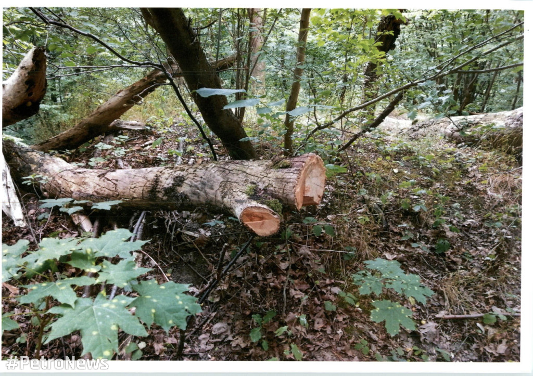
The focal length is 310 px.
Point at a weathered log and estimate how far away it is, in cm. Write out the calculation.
Location: (188, 184)
Opposite edges: (12, 168), (321, 192)
Size in the image = sqrt((321 - 12)**2 + (192 - 168)**2) = 310 px
Actual size ~ 190.0 cm
Distance = focal length * actual size / size in the image = 310 * 190.0 / 310 = 190.0 cm
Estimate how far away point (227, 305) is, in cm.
174.9
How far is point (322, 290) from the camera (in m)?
1.79
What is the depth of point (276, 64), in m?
2.44
